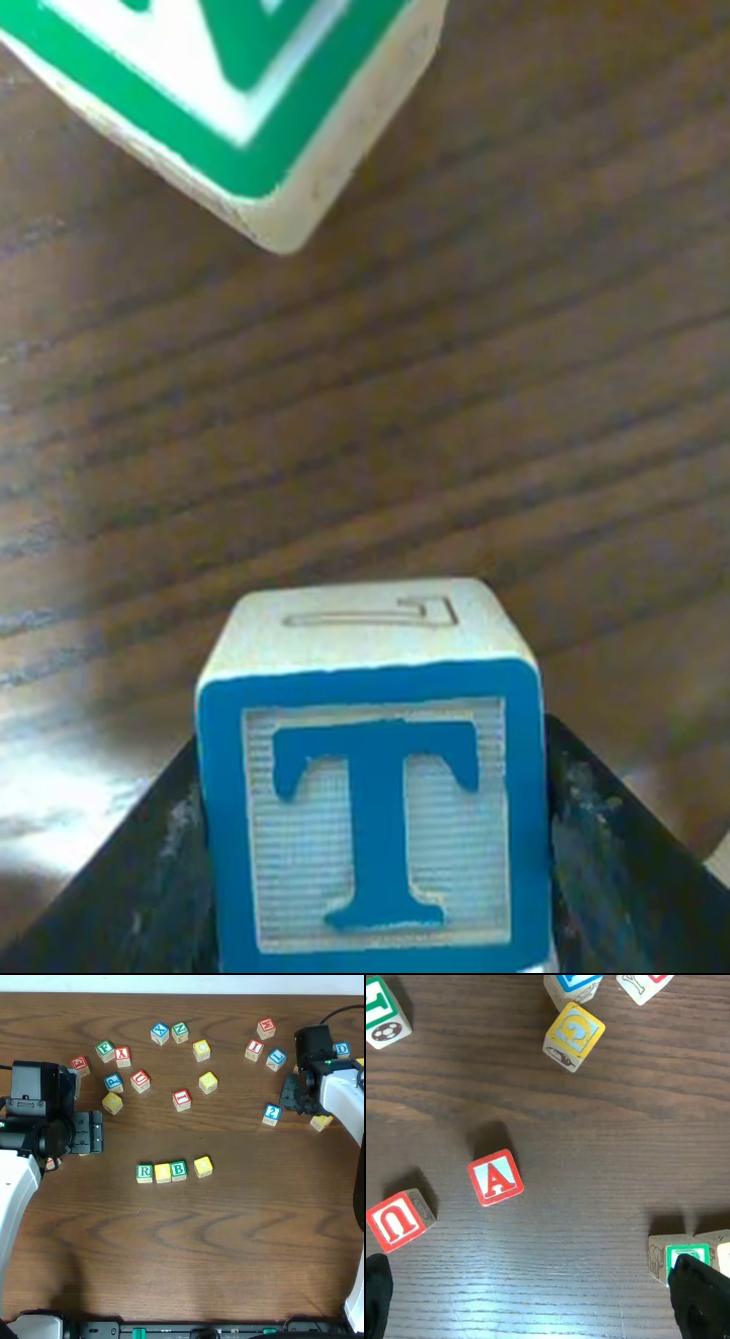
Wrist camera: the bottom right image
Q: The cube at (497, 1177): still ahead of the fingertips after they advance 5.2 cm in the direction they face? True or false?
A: true
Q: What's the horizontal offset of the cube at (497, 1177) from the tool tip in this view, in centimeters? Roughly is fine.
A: left: 2 cm
